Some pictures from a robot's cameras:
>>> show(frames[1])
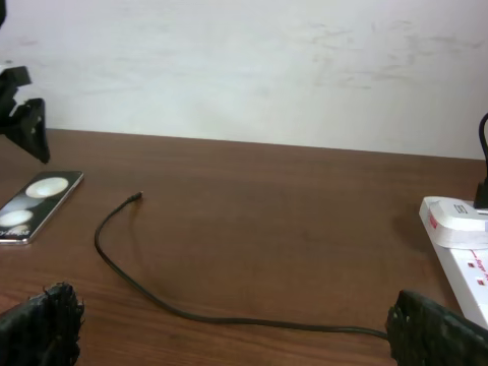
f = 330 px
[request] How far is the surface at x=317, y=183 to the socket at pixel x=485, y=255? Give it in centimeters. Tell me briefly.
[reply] 23.1cm
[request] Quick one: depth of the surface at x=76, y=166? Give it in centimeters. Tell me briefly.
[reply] Somewhere near 55.0cm.
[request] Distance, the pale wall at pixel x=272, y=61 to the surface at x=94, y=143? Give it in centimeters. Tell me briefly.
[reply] Best guess: 37.0cm.
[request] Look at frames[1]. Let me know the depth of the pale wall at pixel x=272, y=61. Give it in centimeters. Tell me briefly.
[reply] Maybe 56.4cm.
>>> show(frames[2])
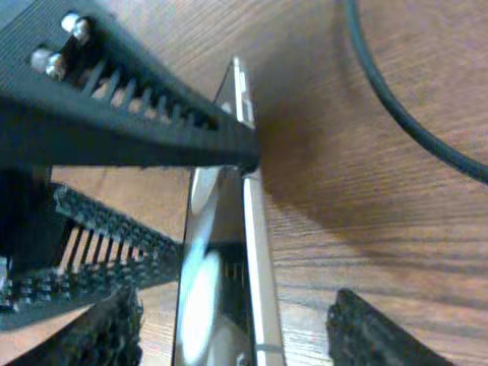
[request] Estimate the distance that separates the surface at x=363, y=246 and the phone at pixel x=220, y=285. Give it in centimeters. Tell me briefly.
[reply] Estimated: 7.3cm.
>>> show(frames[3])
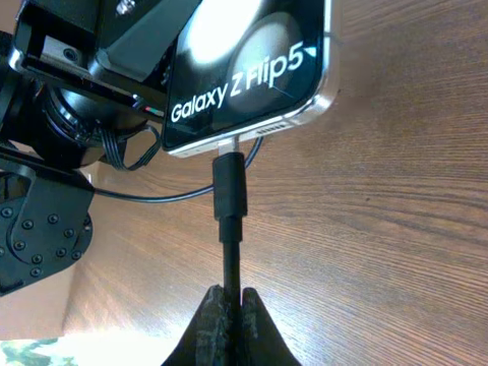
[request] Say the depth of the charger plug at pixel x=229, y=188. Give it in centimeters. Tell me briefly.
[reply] Depth: 10.0cm.
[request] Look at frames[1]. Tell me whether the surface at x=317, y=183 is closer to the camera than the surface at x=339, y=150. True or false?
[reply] True.
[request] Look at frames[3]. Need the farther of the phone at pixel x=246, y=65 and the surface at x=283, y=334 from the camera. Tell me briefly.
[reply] The farther one is the surface at x=283, y=334.
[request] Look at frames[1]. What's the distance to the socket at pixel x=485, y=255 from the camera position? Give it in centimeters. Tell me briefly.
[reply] About 32.2cm.
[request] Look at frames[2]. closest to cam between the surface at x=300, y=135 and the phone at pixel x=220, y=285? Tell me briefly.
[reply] The phone at pixel x=220, y=285 is the nearer one.
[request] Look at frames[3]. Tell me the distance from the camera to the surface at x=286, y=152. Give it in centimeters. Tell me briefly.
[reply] Around 34.3cm.
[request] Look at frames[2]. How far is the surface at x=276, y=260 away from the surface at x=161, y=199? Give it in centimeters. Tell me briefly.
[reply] Around 11.8cm, point to point.
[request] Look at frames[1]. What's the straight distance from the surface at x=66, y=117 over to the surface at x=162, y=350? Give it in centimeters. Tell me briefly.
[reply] I get 59.3cm.
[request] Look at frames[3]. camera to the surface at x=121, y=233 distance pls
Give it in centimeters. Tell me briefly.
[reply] It's 63.4cm away.
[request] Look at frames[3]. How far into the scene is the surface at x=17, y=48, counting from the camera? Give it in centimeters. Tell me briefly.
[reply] The surface at x=17, y=48 sits about 12.6cm away.
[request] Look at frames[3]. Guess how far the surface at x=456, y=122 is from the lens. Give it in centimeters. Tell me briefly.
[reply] Approximately 22.6cm.
